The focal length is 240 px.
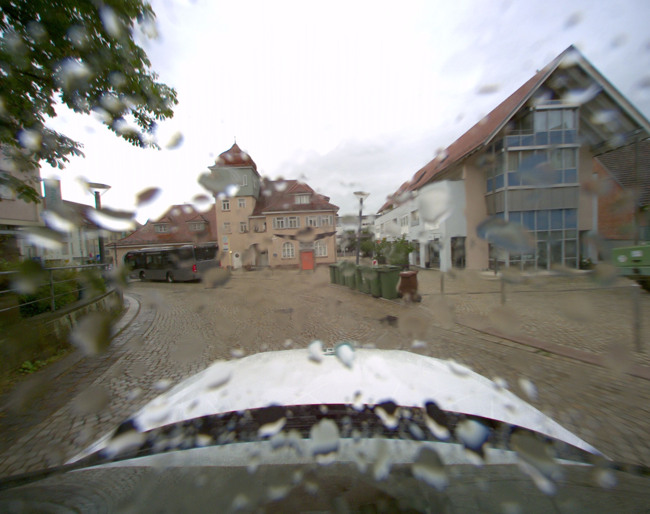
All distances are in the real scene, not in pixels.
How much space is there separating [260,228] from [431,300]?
2858 centimetres

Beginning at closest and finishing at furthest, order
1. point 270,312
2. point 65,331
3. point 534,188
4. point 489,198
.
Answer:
point 65,331
point 270,312
point 534,188
point 489,198

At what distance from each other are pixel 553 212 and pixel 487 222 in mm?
4028

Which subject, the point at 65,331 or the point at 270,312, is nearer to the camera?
the point at 65,331

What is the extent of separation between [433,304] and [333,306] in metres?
3.11

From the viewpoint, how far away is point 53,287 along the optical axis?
4974 mm

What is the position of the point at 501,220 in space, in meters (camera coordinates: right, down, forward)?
(12.83, -2.58, 18.13)

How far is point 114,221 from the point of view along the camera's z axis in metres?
64.4

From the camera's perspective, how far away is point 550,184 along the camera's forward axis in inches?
679

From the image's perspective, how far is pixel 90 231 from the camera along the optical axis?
172ft

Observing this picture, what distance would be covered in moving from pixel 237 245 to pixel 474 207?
27.5 metres

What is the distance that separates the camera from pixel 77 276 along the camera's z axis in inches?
236

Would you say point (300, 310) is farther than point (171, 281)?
No

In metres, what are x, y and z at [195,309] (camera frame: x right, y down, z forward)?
(-4.61, 1.83, 8.37)

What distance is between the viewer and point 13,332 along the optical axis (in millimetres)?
3429

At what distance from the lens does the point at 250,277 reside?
20.0 meters

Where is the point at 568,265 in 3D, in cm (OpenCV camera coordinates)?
(1986, 79, 2020)

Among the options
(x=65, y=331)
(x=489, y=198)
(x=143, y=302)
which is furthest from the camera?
(x=489, y=198)

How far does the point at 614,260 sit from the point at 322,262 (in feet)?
82.0

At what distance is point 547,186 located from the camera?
56.4 ft

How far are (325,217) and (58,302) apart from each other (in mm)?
26681

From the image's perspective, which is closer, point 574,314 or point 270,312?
point 574,314

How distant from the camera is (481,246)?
19.7 m
